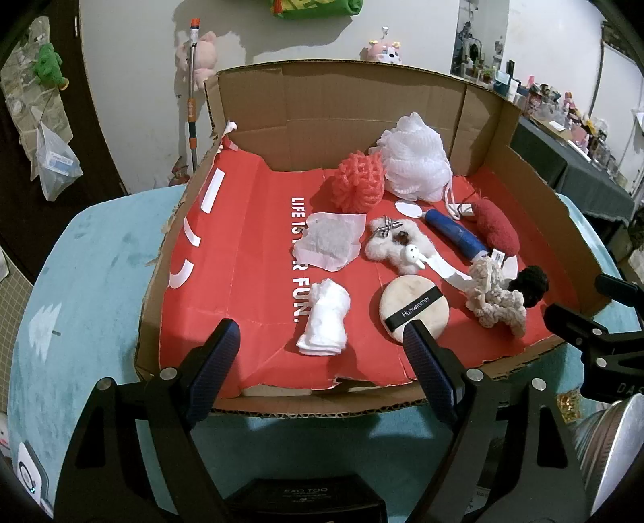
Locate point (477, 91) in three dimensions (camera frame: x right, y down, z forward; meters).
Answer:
(0.192, -0.201, 0.207)

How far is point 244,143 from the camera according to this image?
10.10 inches

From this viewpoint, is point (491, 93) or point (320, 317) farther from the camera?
point (491, 93)

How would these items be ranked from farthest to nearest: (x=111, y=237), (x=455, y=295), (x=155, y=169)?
(x=155, y=169) → (x=111, y=237) → (x=455, y=295)

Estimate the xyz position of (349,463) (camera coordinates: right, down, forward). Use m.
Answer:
(0.018, 0.126, 0.112)

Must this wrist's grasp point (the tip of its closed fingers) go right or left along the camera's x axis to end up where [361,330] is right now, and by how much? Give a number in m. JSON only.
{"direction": "right", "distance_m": 0.029}

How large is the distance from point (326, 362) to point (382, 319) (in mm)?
47

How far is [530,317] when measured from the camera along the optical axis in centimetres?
16.5

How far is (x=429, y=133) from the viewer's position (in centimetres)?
21.6

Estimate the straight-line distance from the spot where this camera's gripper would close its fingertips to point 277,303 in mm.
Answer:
59

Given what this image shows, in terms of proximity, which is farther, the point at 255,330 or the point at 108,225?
the point at 108,225

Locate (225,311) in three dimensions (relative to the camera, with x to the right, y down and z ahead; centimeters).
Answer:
(-6.4, 3.7, 15.8)

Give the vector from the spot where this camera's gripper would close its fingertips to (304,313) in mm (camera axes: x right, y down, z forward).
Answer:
(-11, 6, 45)

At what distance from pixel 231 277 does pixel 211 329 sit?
0.04 meters

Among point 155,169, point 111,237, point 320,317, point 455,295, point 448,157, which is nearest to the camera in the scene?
point 320,317

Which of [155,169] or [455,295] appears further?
[155,169]

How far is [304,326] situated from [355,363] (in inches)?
1.74

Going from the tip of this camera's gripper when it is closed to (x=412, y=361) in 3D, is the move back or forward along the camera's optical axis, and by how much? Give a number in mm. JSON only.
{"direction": "back", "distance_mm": 32}

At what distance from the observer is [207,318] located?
0.15m

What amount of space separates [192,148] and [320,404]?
40.57 inches

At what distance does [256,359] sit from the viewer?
0.489 feet

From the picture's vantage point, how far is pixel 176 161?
1.05 meters

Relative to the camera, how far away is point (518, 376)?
0.14 meters

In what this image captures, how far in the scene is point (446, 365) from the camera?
2.89 inches

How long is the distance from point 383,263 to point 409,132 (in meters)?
0.14

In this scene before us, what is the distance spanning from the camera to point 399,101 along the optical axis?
9.05 inches

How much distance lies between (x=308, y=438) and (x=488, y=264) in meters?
0.18
